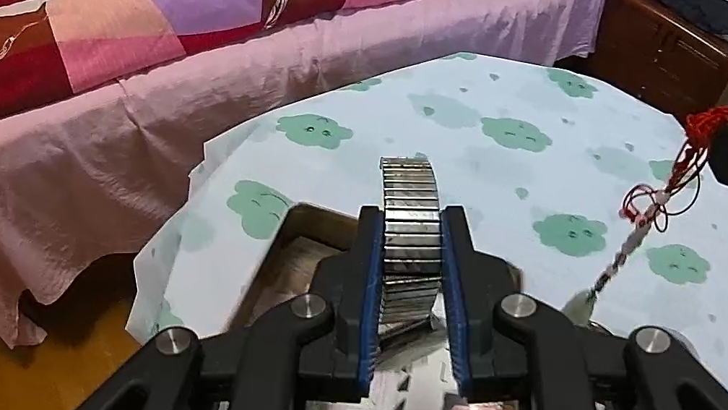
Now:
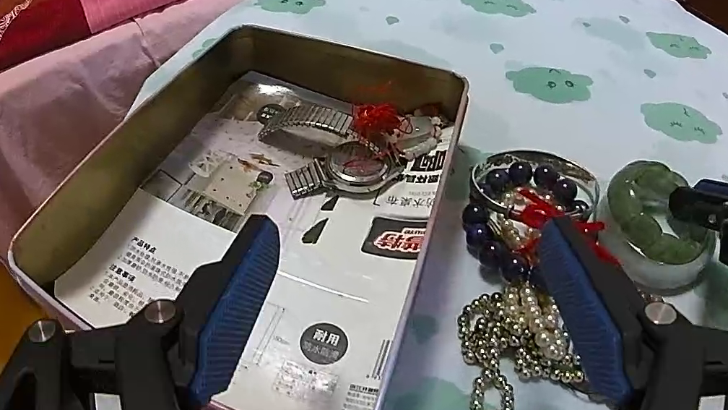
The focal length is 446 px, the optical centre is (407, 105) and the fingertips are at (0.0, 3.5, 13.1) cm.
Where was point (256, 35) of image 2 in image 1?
[309, 211]
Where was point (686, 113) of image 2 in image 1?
[682, 254]
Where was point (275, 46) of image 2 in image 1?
[321, 215]
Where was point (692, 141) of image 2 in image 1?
[686, 283]
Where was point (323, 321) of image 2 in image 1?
out of view
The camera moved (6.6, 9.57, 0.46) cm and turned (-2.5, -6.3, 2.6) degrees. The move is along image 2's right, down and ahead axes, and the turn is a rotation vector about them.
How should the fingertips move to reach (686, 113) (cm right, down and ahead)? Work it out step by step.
In image 1: (682, 254)
Lens distortion: too large to triangulate
Estimated depth: about 28.6 cm
Right of the camera: about 20.8 cm
Down from the camera: about 0.6 cm
Offset = (right, down, depth) - fingertips = (20.8, 0.6, 28.6) - (0.0, 3.5, 13.1) = (20.8, -2.9, 15.5) cm
Would closing now pinch that exact spot? no
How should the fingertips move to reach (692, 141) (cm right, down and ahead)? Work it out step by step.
In image 1: (686, 283)
Lens distortion: too large to triangulate
Estimated depth: about 26.3 cm
Right of the camera: about 19.7 cm
Down from the camera: about 2.5 cm
Offset = (right, down, depth) - fingertips = (19.7, 2.5, 26.3) - (0.0, 3.5, 13.1) = (19.7, -1.0, 13.2) cm
Would closing now pinch that exact spot? no
